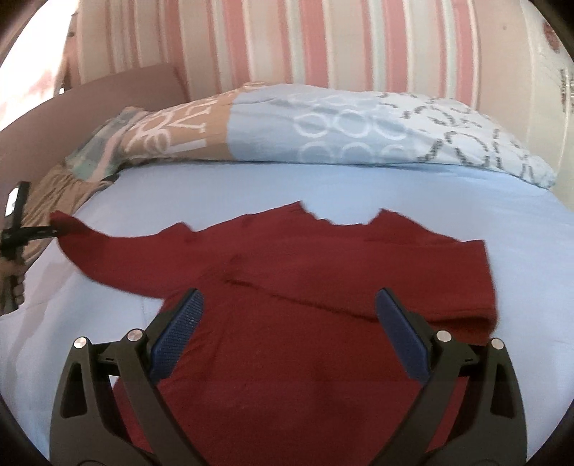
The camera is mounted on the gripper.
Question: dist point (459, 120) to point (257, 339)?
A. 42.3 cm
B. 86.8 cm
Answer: B. 86.8 cm

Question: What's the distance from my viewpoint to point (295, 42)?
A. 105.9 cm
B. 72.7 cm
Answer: A. 105.9 cm

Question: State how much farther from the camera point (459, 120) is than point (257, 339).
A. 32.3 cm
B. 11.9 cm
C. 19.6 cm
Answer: A. 32.3 cm

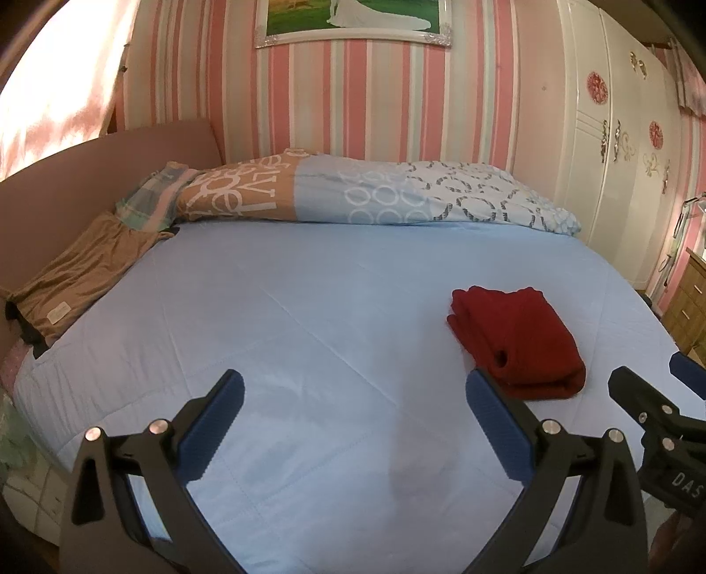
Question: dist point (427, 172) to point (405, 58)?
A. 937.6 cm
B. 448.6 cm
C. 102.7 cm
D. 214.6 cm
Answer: C. 102.7 cm

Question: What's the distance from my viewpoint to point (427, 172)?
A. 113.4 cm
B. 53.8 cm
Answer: A. 113.4 cm

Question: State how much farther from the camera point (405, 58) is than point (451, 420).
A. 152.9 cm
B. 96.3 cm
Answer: B. 96.3 cm

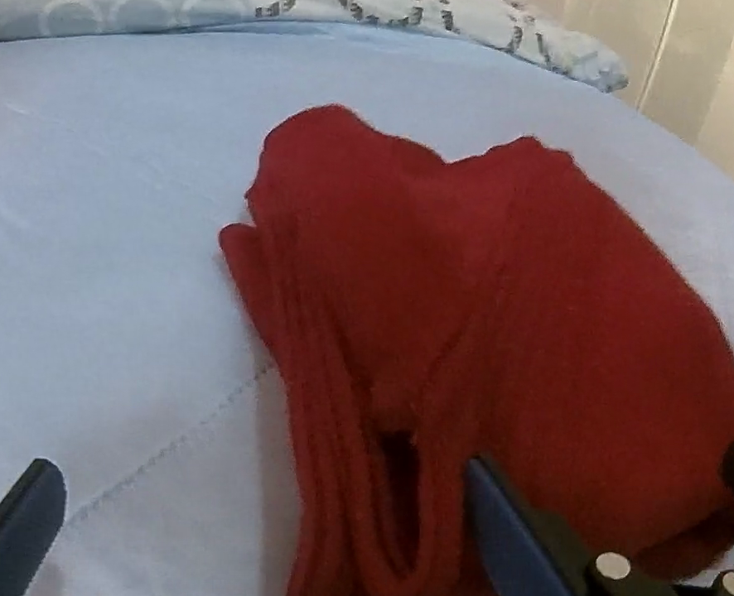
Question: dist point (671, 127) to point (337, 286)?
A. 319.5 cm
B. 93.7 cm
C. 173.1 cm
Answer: C. 173.1 cm

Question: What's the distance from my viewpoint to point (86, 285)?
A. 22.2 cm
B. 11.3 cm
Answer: A. 22.2 cm

